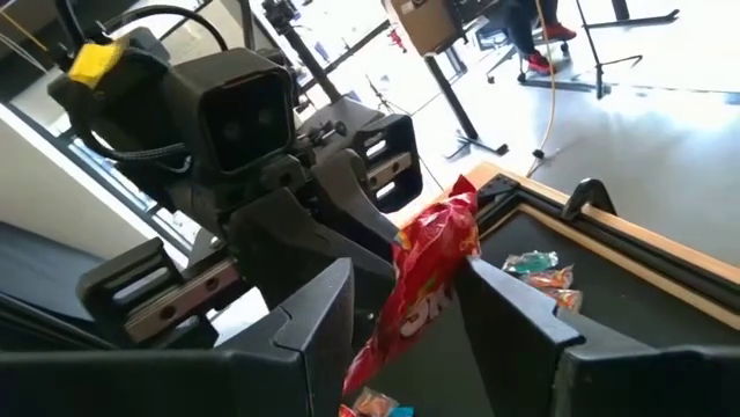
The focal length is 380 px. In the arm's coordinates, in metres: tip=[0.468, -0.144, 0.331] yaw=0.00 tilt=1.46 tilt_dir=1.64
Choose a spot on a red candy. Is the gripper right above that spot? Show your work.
Red candy: pixel (437, 239)
Going straight down, the gripper lands at: (413, 273)
Gap right in the picture ≈ 0.011 m
Gap up in the picture ≈ 0.004 m
Picture right, in the arm's axes = (cos(yaw), sin(yaw)) = (cos(0.00), sin(0.00)) = (1.000, 0.000)
Picture up, in the arm's axes = (-sin(yaw), cos(yaw)) = (0.000, 1.000)
Move = gap right * picture right + gap up * picture up = 0.011 * (1.000, 0.000) + 0.004 * (0.000, 1.000) = (0.011, 0.004) m
New position = tip + move = (0.468, -0.144) + (0.011, 0.004) = (0.479, -0.140) m
Length of the move = sqrt(0.011^2 + 0.004^2) = 0.012 m
Lined up (within 0.02 m)? 0.012 < 0.02, so yes
